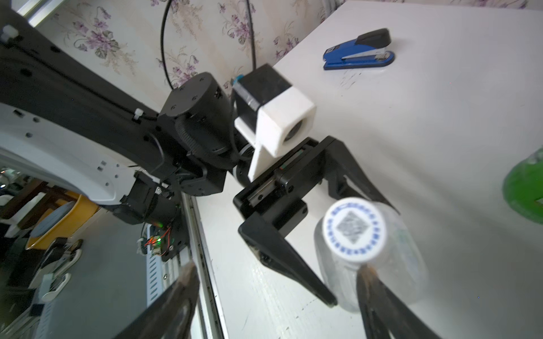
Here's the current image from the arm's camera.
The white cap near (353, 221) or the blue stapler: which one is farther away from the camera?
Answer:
blue stapler
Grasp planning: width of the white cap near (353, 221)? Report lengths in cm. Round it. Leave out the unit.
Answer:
3
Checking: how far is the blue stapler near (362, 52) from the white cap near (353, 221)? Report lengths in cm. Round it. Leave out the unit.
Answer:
45
